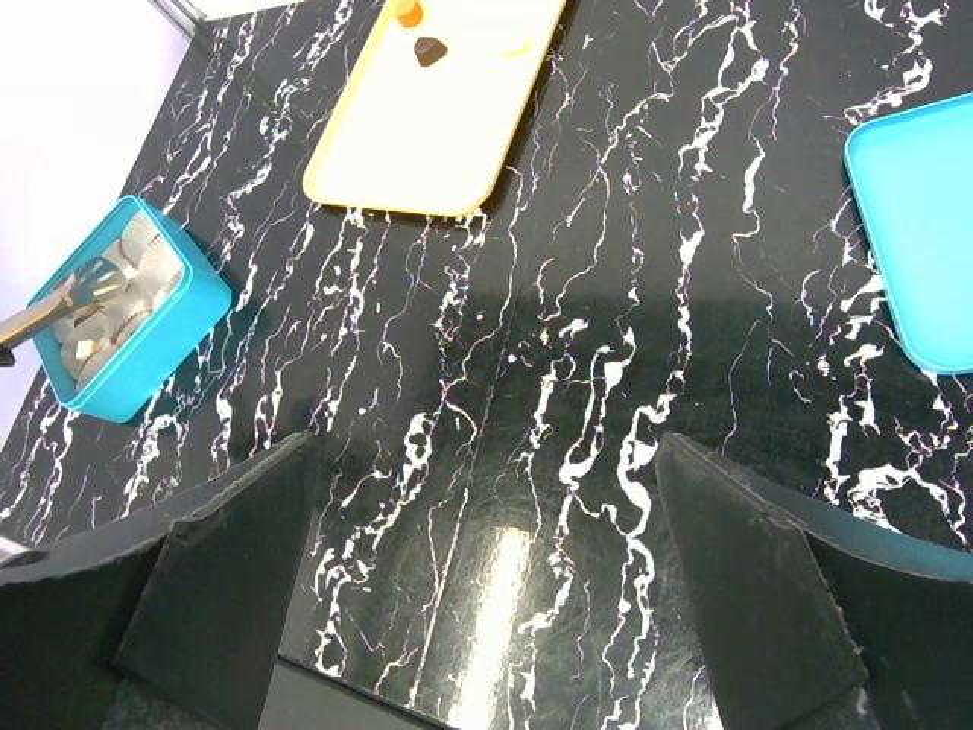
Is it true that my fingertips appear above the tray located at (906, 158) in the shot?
No.
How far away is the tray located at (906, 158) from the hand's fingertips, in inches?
Measured at the fingertips, my distance to the tray located at (906, 158) is 16.1 inches.
